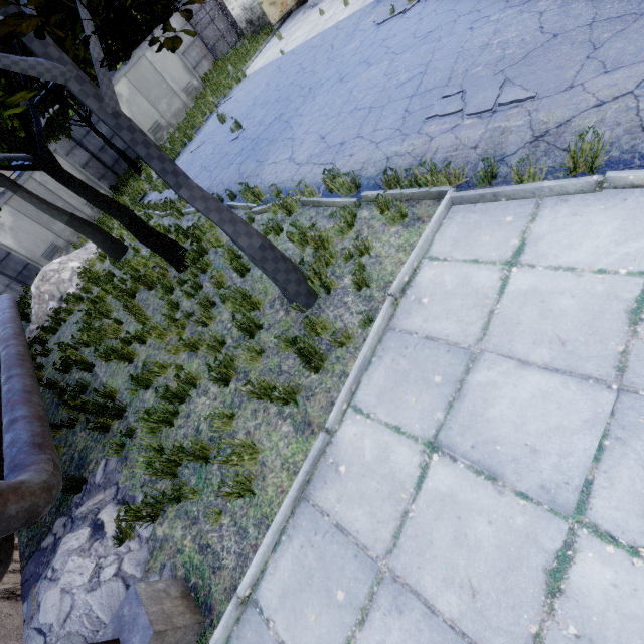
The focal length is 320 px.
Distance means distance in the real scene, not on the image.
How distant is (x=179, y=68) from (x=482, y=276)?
77.2 ft

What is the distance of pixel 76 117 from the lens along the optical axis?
62.7 ft

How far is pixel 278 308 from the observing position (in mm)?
5051

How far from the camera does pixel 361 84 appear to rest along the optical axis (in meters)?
7.68

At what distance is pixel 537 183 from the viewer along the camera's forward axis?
3424 millimetres

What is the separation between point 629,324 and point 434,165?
2691mm

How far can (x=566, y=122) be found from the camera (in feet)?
12.5

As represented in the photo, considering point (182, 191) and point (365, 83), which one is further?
point (365, 83)

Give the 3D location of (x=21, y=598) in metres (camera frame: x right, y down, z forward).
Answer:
(-4.57, 4.21, 4.90)

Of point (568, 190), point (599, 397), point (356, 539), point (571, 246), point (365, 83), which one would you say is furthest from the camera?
point (365, 83)

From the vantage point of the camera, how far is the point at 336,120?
7422mm

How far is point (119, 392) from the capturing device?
6.50 metres

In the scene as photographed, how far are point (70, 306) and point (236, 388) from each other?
11.3 m

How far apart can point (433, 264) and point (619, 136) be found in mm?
2209

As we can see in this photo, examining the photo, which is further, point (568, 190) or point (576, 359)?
point (568, 190)

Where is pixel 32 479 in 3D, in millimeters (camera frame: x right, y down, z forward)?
(-3557, 1936, 3959)

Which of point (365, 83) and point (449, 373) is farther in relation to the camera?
point (365, 83)

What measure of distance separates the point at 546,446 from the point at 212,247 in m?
7.10

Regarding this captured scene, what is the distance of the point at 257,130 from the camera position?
10430mm

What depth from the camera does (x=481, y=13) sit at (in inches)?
245

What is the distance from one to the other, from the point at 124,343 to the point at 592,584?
8.21 metres

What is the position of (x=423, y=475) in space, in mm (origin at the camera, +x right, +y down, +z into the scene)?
(866, 1313, 2756)

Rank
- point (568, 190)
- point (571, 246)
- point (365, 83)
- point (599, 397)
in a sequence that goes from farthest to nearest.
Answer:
point (365, 83), point (568, 190), point (571, 246), point (599, 397)
